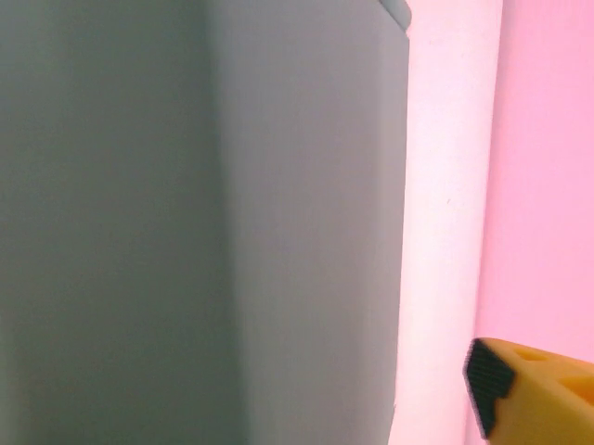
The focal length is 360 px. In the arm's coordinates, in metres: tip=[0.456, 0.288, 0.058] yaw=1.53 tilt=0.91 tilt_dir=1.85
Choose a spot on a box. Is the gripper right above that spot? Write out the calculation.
Box: pixel (204, 222)
Spot straight below the gripper: (213, 318)
Gap right in the image ≈ -0.001 m
Gap up in the image ≈ 0.031 m
Image right, in the arm's axes = (cos(yaw), sin(yaw)) = (cos(1.53), sin(1.53)) = (0.041, 0.999)
Image up, in the arm's axes = (-sin(yaw), cos(yaw)) = (-0.999, 0.041)
Move = gap right × image right + gap up × image up = -0.001 × (0.041, 0.999) + 0.031 × (-0.999, 0.041) = (-0.031, 0.000) m
New position = tip + move = (0.456, 0.288) + (-0.031, 0.000) = (0.425, 0.288) m
Length of the move = √((-0.031)² + 0.000²) = 0.031 m
Lined up (within 0.02 m)? 0.031 ≥ 0.02, so no
